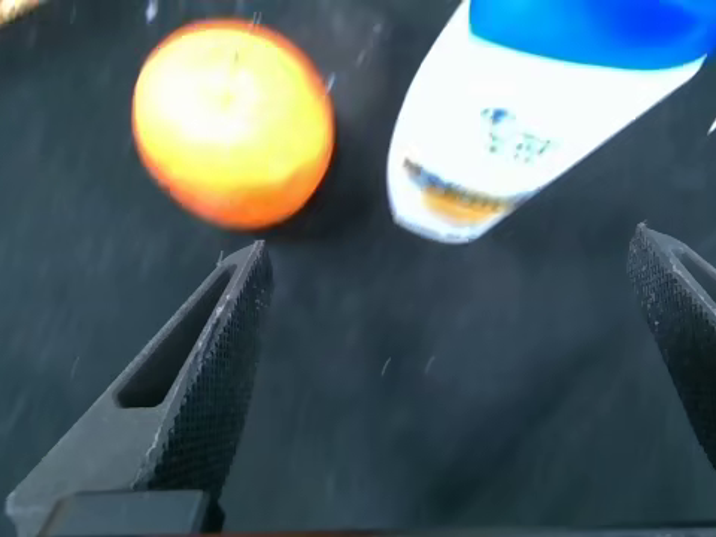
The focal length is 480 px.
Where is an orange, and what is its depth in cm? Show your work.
Pixel: (233, 117)
Endpoints: (133, 125), (333, 125)
Apparent span = 333 − 133 = 200 px
Real span ≈ 7.0 cm
Depth = focal length × real span ÷ apparent span = 480 × 7.0 ÷ 200 = 16.8 cm
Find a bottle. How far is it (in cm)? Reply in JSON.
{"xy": [545, 72], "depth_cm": 10.9}
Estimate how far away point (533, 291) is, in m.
0.244
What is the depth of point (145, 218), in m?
0.214
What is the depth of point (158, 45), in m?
0.231
